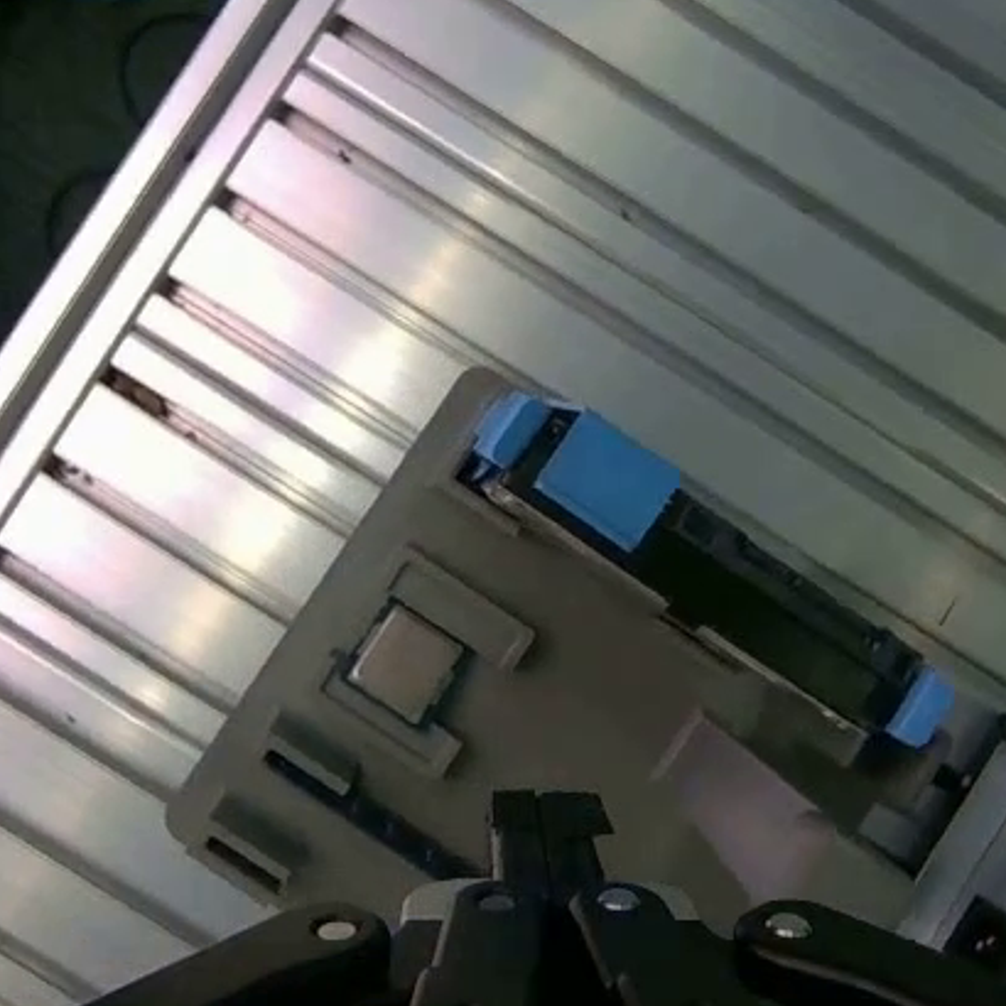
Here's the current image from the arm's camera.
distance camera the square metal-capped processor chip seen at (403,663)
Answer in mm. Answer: Roughly 350 mm
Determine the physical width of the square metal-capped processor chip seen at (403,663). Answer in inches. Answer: Roughly 1.4 in
